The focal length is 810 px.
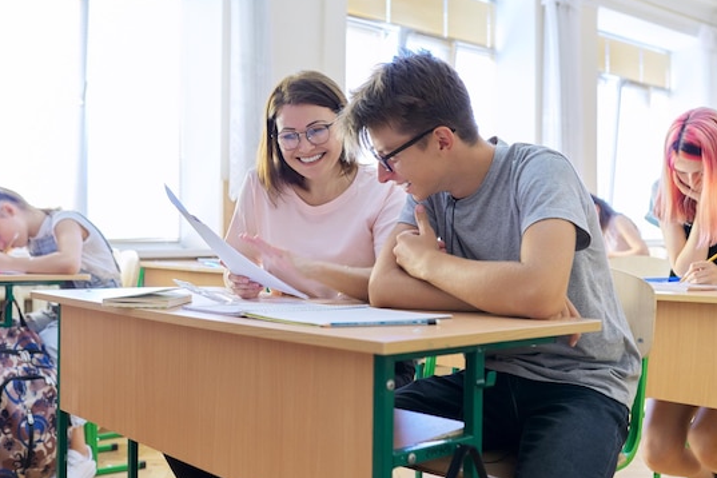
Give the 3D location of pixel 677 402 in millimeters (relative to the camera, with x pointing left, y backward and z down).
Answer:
(-867, -2206, 444)

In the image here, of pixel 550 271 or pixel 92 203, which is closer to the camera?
pixel 550 271

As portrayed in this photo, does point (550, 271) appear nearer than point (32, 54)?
Yes

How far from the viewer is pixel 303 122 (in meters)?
1.81

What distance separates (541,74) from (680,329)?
13.3 ft

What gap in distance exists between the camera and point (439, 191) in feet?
4.79

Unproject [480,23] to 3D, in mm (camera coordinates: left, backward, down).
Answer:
(-897, -5990, -1592)

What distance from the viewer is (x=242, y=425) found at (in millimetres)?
1274

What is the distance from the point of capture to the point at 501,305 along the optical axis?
4.13 feet

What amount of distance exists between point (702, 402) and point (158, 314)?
1.45m

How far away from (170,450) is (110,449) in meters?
2.06

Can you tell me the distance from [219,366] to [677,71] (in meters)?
7.46

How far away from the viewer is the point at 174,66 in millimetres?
4383

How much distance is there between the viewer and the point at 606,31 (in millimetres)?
6986

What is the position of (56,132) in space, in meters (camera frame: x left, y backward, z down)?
(1.41, -3.79, -0.50)

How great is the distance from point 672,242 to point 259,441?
1.72 m

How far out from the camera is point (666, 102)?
781 cm

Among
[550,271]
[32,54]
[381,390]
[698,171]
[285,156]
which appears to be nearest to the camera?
[381,390]

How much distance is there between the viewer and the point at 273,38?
4.24 meters

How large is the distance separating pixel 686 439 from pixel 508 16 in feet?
14.3

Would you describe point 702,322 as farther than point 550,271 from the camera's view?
Yes

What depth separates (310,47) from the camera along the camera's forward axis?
4408 mm

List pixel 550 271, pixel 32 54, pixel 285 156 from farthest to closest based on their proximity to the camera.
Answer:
pixel 32 54, pixel 285 156, pixel 550 271
